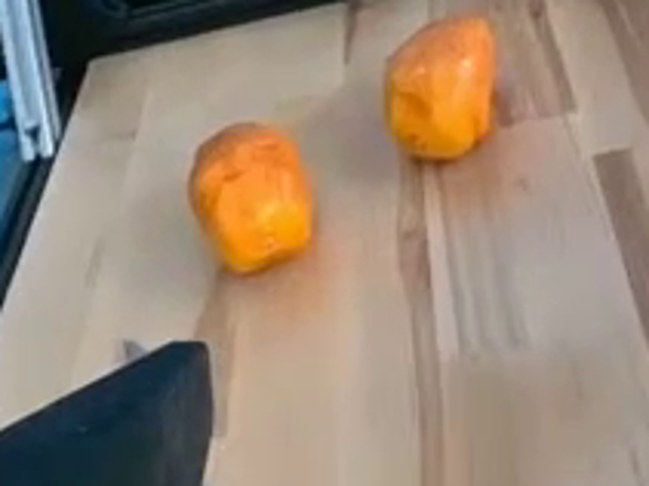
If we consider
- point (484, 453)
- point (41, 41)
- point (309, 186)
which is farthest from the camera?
point (41, 41)

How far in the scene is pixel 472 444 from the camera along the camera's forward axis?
1.293 ft

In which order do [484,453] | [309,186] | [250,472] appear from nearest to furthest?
[484,453] → [250,472] → [309,186]

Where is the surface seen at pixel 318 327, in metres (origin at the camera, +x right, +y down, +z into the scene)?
(-0.001, 0.039, 0.467)

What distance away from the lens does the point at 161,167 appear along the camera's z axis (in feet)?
1.977

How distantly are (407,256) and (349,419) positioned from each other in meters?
0.095

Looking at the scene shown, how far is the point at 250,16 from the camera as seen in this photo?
0.704m

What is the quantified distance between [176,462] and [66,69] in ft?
2.178

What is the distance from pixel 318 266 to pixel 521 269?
103 mm

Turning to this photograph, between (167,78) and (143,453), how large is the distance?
0.606m

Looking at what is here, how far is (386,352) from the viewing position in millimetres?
443

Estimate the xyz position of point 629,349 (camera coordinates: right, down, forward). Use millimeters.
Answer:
(127, 44, 402)

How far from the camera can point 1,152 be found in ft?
2.252

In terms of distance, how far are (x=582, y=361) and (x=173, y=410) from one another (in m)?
0.333

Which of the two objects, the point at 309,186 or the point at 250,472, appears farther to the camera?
the point at 309,186

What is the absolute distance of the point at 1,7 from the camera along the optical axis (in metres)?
0.662

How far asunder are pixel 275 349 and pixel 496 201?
0.131m

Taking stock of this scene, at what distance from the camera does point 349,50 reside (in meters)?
0.639

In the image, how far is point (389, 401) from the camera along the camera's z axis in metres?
0.423

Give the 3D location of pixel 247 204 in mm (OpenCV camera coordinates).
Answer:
(-34, -18, 478)

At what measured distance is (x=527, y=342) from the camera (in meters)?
0.422
